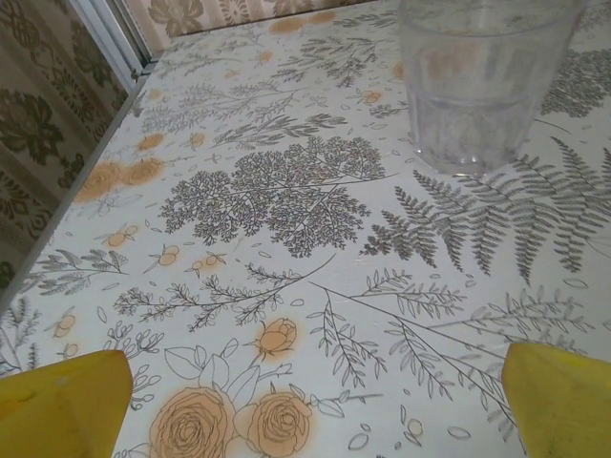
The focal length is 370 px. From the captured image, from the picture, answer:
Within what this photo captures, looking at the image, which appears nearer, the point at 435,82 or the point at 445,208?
the point at 435,82

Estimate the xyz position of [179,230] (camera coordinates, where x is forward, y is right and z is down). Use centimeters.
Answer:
(24.6, -8.5, 0.1)

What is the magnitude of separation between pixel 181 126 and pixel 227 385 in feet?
0.775

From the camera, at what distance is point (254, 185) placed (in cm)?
25.9

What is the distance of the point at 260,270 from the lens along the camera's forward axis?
0.700 feet

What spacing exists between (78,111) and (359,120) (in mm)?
325

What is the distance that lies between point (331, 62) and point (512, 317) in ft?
0.895

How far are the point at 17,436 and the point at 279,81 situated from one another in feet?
1.082

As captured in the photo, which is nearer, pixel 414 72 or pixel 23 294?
pixel 414 72

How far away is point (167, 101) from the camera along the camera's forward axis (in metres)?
0.360

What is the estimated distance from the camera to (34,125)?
0.355 meters

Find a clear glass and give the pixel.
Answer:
(482,80)

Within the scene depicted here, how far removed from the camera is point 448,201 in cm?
21.8

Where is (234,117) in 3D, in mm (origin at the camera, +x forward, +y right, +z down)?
(318, -64, -96)

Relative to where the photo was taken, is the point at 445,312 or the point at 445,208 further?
the point at 445,208

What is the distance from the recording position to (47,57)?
1.232ft

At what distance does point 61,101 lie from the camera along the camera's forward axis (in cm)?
38.8

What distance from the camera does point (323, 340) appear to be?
0.180 metres
